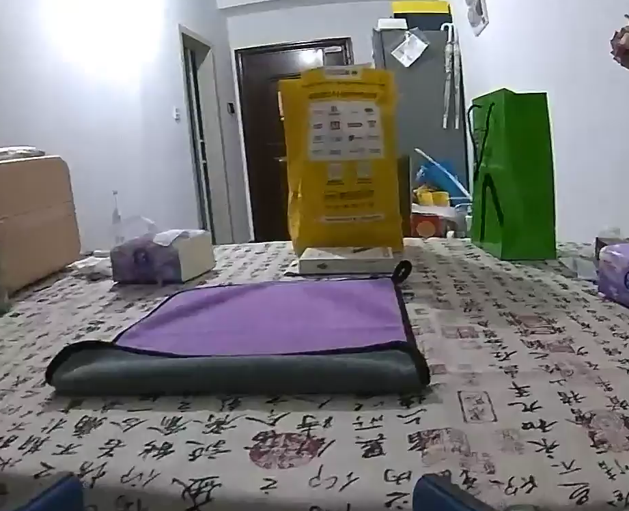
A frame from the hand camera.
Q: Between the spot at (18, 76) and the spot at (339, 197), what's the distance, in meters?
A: 3.292 meters.
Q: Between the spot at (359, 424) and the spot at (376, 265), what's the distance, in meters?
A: 0.410 meters.
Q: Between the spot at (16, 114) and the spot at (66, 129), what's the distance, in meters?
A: 0.461 meters.
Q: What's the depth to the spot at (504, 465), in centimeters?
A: 25.1 centimeters.
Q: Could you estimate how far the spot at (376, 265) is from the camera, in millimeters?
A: 703 millimeters.
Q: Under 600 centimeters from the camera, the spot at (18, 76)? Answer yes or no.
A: Yes.
